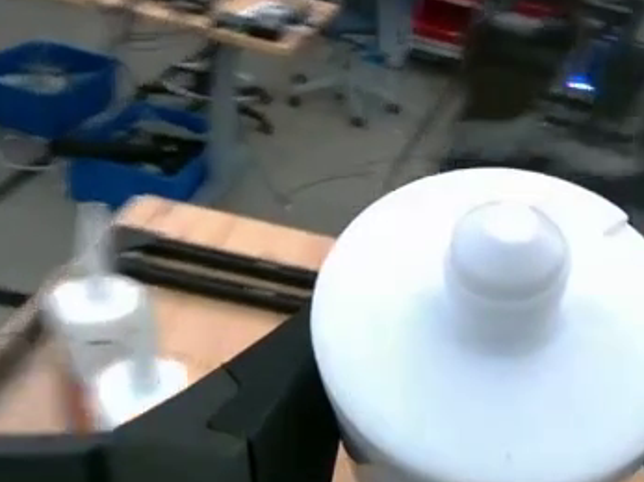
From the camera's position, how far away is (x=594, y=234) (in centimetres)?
8.0

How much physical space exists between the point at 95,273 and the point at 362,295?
35.0 centimetres

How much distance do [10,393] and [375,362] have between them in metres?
0.630

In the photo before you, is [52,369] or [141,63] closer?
[52,369]

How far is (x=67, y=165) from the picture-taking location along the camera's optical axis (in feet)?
8.007

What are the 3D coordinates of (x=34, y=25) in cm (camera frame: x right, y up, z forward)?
(-151.8, 116.7, 348.8)

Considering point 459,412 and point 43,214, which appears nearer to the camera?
point 459,412

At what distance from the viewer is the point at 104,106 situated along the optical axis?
2976mm

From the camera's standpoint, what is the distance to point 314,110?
3.642 metres

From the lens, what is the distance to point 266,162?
3016mm

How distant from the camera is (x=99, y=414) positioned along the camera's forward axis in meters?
0.354

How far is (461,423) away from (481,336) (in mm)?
10

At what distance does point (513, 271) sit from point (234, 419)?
0.034m

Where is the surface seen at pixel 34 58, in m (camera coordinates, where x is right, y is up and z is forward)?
(-1.365, 0.889, 3.146)

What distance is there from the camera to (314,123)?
3.490 m

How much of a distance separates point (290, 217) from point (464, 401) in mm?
2562

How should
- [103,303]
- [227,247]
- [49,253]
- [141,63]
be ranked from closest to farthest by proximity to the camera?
[103,303] < [227,247] < [49,253] < [141,63]

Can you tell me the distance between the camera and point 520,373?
6.9 centimetres

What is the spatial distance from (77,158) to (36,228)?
29.9 centimetres

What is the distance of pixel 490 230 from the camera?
6.9 cm

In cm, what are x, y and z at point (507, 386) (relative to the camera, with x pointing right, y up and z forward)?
(2.2, -1.7, 6.9)

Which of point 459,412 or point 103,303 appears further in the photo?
point 103,303

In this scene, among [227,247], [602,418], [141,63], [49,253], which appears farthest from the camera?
[141,63]
